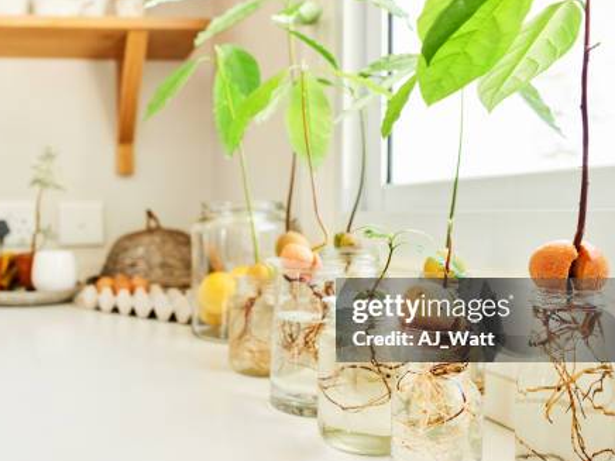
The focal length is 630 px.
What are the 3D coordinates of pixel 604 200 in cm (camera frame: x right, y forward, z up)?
(25, 55, 3)

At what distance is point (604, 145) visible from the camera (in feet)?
1.88

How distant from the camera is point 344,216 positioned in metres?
0.98

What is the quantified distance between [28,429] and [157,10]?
136cm

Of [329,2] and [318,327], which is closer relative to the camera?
[318,327]

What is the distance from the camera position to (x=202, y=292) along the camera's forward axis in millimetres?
1001

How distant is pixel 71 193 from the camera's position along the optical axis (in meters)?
1.66

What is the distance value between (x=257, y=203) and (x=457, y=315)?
0.63 m

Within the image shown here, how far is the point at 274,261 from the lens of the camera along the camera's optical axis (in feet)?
2.24

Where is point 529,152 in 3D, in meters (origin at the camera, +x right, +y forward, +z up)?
(0.23, 0.69, 0.08)

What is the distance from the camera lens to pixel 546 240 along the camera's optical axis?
0.57 meters

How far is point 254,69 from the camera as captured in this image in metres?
0.78

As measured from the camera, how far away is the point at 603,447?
0.43 meters

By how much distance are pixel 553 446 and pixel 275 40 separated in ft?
3.15

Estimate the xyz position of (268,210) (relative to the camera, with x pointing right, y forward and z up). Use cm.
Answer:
(-6, 105, 3)

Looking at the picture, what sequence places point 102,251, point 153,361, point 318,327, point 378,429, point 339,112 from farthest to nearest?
point 102,251 → point 339,112 → point 153,361 → point 318,327 → point 378,429

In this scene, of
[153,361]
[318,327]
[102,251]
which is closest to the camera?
[318,327]

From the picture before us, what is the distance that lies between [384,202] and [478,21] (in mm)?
612

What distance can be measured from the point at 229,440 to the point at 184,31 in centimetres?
108

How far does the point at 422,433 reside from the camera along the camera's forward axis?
0.43m

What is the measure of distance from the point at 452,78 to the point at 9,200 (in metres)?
1.55

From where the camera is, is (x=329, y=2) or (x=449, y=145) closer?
(x=449, y=145)

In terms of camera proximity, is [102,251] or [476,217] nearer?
[476,217]
